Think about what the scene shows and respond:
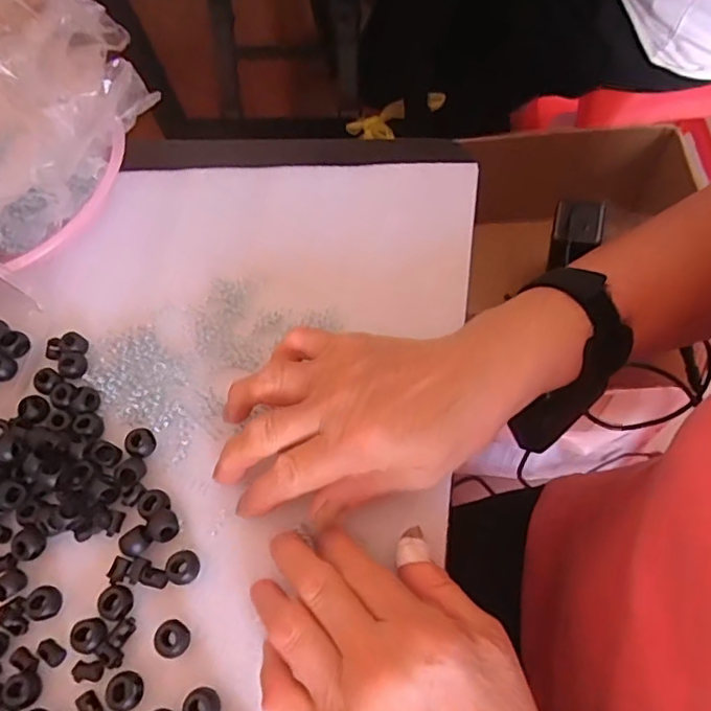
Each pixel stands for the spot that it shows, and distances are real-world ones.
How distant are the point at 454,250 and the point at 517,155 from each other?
33.9cm

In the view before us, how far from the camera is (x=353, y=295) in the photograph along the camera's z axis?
0.386m

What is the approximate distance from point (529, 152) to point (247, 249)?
400mm

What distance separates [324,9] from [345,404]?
0.626 m

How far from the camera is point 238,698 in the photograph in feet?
0.968

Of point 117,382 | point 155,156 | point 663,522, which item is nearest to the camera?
point 663,522

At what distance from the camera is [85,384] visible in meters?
0.376

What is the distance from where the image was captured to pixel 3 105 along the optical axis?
39.8 cm

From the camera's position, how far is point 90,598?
0.318m

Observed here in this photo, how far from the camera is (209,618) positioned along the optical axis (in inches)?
12.35

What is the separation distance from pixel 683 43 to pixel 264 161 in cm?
61.3

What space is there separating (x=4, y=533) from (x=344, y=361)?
0.227m

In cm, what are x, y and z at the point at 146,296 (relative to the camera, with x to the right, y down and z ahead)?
(-14.6, -4.1, 41.5)

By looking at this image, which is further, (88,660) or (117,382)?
(117,382)

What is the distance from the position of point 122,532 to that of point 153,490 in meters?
0.028

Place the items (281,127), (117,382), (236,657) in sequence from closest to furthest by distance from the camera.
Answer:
1. (236,657)
2. (117,382)
3. (281,127)

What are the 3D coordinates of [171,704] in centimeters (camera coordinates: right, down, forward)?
(-9.1, 17.4, 29.6)

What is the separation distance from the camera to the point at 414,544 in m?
0.298

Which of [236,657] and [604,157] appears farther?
[604,157]

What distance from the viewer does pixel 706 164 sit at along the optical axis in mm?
957

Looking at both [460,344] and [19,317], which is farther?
[19,317]

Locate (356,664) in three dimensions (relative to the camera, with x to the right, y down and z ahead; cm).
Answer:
(0.0, 12.8, 24.5)

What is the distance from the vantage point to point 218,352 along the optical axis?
0.381 metres
